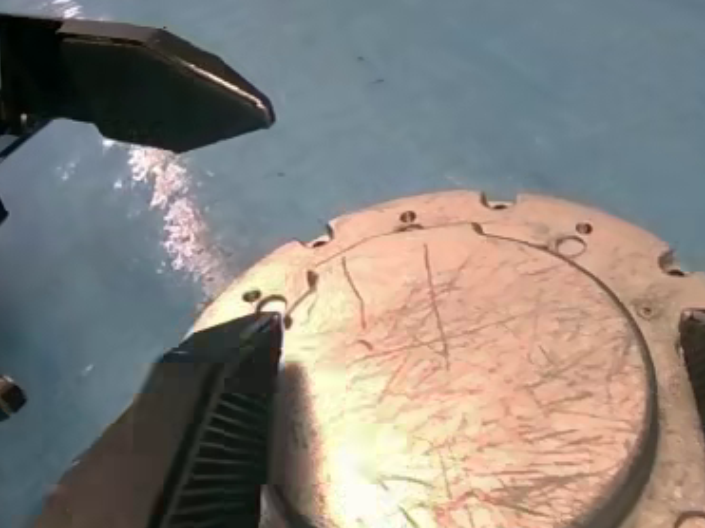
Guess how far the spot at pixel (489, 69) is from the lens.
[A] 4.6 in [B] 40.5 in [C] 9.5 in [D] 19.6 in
C
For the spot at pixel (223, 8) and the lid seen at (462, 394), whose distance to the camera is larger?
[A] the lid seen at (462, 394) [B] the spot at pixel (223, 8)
B
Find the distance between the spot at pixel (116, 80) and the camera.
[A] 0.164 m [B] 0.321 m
A
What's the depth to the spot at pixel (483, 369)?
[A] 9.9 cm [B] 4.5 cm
A
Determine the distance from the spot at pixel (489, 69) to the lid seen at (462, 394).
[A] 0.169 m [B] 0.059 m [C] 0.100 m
A
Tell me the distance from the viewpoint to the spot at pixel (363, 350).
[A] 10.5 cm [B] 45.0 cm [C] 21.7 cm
A
